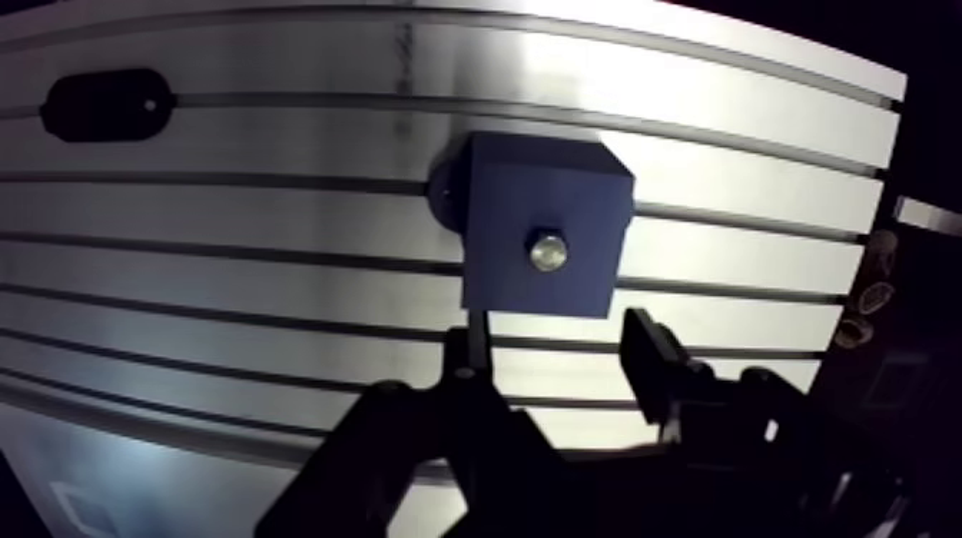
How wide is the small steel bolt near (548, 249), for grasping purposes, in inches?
Around 0.7in, I'd say.
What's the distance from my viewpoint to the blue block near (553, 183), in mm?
Estimated at 241mm.
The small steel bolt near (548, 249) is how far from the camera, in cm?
Approximately 24.7cm.
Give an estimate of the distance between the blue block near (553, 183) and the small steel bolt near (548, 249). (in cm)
That's roughly 3.0cm.
